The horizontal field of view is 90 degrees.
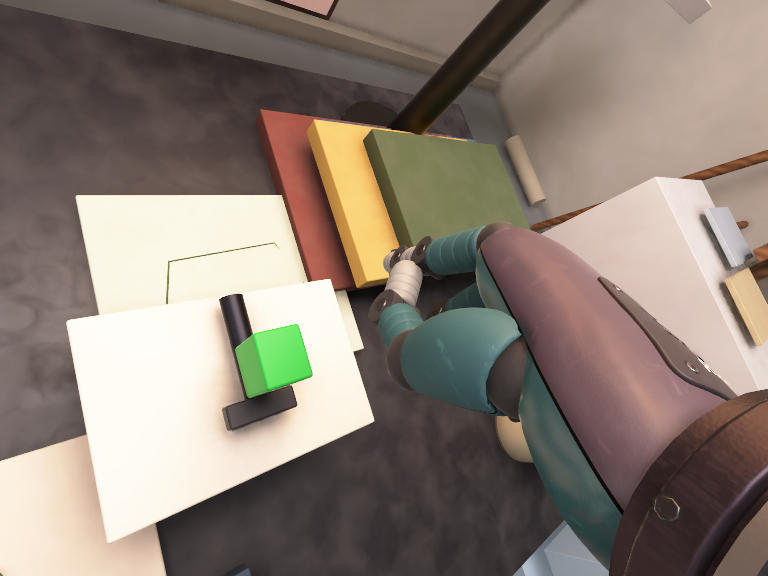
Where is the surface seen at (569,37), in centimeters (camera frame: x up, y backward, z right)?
(147.9, -226.0, 109.5)

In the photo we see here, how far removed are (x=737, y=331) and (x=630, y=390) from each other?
4.617 feet

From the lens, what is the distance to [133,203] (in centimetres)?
39.2

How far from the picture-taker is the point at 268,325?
32.1cm

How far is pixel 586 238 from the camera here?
1322mm

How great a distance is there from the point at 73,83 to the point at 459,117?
66.3 centimetres

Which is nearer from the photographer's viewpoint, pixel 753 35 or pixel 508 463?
pixel 508 463

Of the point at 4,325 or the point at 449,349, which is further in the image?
the point at 4,325

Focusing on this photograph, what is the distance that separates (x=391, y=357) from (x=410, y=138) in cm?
46.6

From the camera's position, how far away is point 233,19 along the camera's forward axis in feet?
5.160

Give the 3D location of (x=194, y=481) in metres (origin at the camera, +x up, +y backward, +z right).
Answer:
(-0.130, -0.258, -0.128)

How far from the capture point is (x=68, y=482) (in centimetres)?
30.1

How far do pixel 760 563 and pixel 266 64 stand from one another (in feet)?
2.221

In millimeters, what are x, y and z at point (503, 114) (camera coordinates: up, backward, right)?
(1206, -2661, 830)

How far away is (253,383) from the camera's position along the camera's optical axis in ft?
0.781

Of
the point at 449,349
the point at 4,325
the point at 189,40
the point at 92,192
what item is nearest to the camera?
the point at 449,349

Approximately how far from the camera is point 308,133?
0.497 meters

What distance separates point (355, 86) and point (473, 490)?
669mm

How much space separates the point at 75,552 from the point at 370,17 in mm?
2171

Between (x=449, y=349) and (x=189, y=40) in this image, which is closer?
(x=449, y=349)

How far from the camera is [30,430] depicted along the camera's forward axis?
1.007ft

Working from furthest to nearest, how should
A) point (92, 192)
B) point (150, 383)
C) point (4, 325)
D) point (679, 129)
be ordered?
point (679, 129)
point (92, 192)
point (4, 325)
point (150, 383)

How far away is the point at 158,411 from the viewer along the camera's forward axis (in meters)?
0.260
